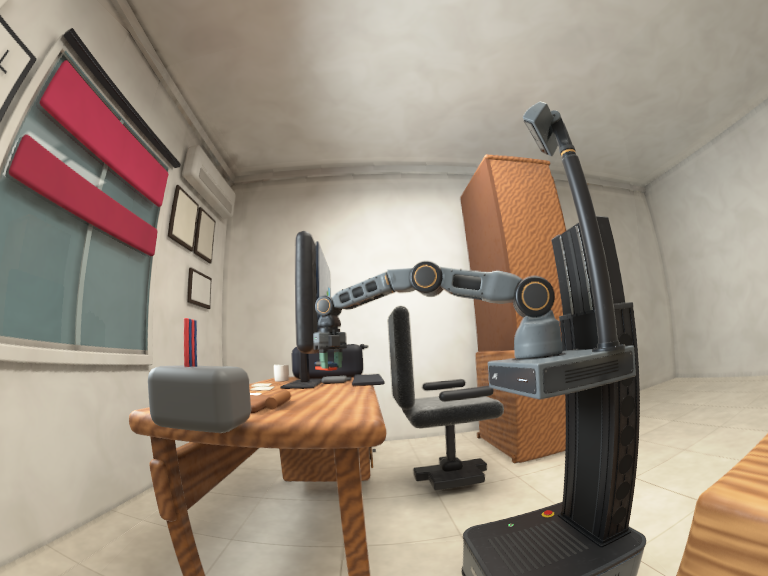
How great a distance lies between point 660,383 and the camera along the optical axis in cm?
330.5

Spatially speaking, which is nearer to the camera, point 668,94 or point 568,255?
point 568,255

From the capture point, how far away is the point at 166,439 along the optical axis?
69.5 centimetres

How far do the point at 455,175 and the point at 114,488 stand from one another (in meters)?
4.26

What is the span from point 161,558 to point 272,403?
41.73 inches

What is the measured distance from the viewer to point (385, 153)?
334.6 cm

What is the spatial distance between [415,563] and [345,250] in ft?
9.48

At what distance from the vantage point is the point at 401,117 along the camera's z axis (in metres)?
2.75

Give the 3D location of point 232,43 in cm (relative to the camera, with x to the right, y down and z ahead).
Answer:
(-106.9, -172.5, 167.2)

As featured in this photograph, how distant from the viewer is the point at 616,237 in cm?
367.8

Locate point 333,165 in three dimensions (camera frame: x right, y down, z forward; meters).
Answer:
(-0.575, -1.395, 3.508)

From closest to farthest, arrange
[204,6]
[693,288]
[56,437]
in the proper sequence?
1. [56,437]
2. [204,6]
3. [693,288]

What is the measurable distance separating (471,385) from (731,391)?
9.983ft

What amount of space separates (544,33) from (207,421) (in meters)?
2.84

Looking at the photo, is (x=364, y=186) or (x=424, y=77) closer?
(x=424, y=77)

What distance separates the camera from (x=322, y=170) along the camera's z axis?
138.41 inches

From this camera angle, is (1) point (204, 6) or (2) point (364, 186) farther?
(2) point (364, 186)

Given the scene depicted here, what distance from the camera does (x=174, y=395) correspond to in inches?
20.33

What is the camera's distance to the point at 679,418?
186.5cm

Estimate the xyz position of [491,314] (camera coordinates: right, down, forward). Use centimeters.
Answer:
(89.8, 22.1, 262.1)

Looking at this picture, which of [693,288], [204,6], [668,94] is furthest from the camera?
[693,288]

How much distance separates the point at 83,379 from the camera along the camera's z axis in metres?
1.15

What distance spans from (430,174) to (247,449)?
10.981 ft
